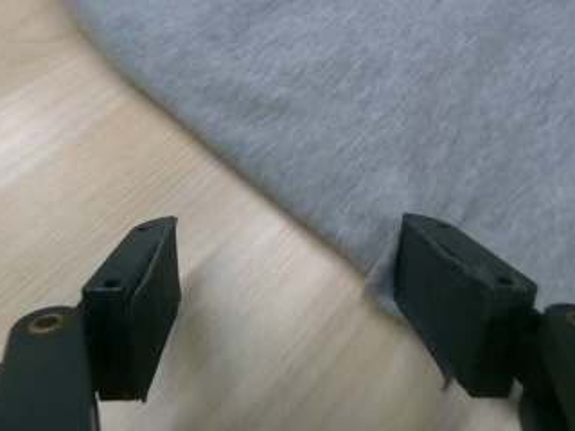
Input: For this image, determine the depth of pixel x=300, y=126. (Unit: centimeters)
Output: 11.8
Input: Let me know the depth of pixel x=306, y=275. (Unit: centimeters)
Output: 11.2
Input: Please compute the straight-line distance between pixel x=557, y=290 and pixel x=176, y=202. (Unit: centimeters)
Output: 10.4
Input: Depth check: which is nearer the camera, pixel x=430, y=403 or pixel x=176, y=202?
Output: pixel x=430, y=403
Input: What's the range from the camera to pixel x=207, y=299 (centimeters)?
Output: 10.7
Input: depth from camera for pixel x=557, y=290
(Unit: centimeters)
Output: 9.6
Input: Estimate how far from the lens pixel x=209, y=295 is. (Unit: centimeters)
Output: 10.8
